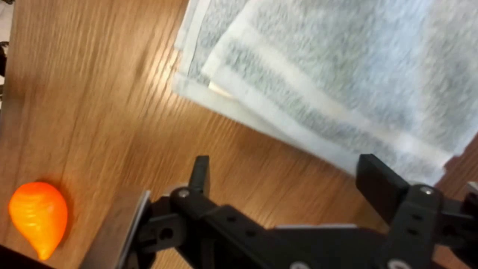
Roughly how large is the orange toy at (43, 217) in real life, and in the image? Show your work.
Physical size: about 5.6 cm
Opposite edges: (19, 186), (61, 240)
Size in the image = sqrt((61 - 19)^2 + (240 - 186)^2) = 68 px
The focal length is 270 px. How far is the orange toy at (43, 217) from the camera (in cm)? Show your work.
Distance = focal length * physical size / size in the image = 270 * 5.6 / 68 = 22.2 cm
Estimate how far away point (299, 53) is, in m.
0.17
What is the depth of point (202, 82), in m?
0.18
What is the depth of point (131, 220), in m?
0.10
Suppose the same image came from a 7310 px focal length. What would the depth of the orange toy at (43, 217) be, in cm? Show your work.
Distance = focal length * physical size / size in the image = 7310 * 5.6 / 68 = 602.0 cm
